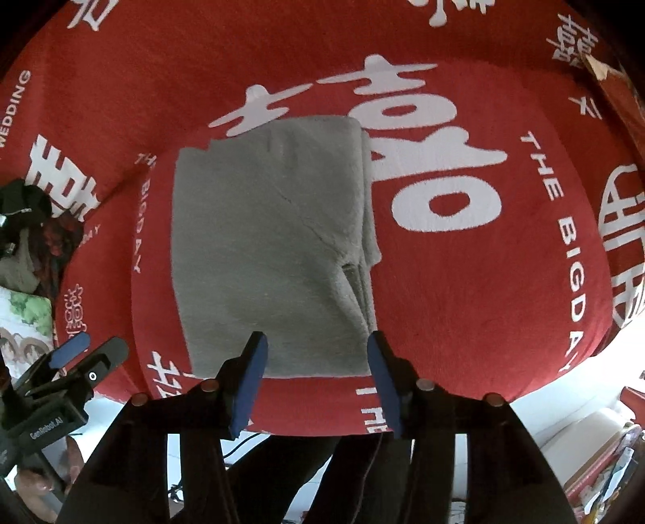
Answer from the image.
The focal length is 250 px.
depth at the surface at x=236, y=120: 31 cm
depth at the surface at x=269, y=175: 23 cm
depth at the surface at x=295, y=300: 20 cm
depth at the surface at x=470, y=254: 21 cm
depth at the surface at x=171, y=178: 34 cm
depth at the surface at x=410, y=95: 24 cm
